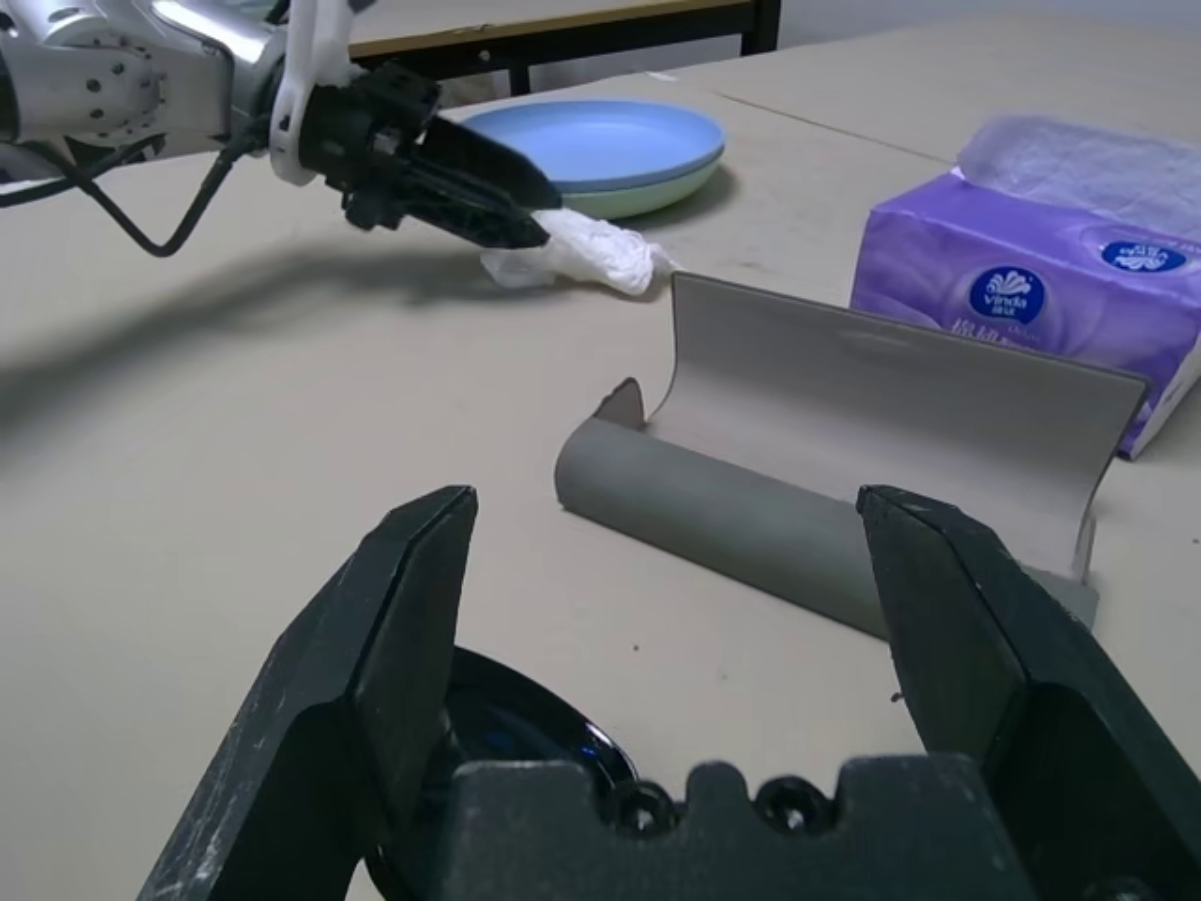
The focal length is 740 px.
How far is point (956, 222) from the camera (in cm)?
27.6
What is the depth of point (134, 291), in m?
0.39
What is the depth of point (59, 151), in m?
0.30
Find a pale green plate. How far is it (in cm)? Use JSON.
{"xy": [610, 205], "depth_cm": 42.8}
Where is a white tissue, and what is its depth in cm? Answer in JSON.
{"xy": [586, 248], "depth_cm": 37.0}
